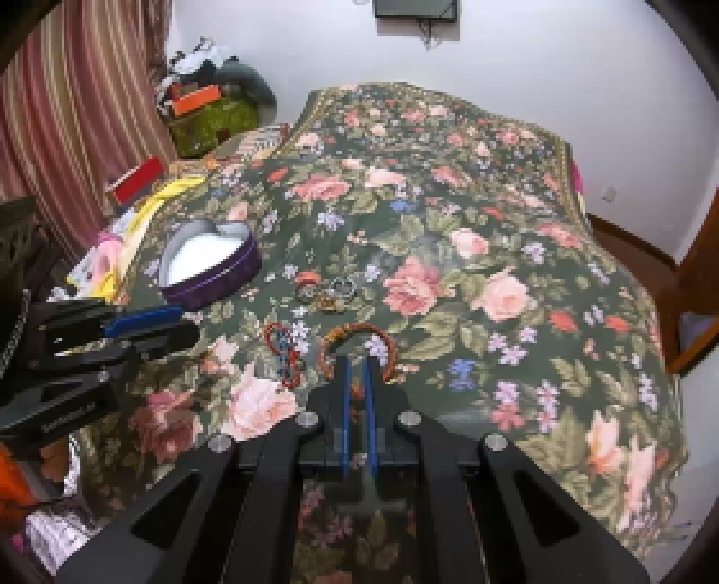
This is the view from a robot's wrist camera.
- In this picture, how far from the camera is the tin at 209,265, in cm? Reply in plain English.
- From where the picture was taken, the tin at 209,265 is about 22.6 cm away.
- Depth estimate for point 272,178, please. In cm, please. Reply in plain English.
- The distance from the camera to point 272,178 is 32.1 cm.
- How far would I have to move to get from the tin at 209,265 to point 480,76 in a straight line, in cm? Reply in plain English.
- The distance of the tin at 209,265 from point 480,76 is about 148.7 cm.
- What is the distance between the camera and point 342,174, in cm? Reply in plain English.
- The camera sees point 342,174 at a depth of 30.7 cm.
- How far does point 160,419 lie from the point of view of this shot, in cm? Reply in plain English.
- From the viewpoint of this photo, point 160,419 is 15.1 cm away.
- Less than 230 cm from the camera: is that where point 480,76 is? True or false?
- true
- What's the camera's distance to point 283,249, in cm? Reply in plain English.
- The z-distance from the camera to point 283,249 is 25.9 cm.
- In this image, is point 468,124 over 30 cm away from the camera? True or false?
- true
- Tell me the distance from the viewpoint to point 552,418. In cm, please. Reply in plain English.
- The distance between the lens and point 552,418 is 9.8 cm.
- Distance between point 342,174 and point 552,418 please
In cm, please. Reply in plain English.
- The distance separating point 342,174 and point 552,418 is roughly 31.1 cm.
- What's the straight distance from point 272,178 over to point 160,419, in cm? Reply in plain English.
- The direct distance between point 272,178 and point 160,419 works out to 29.6 cm.
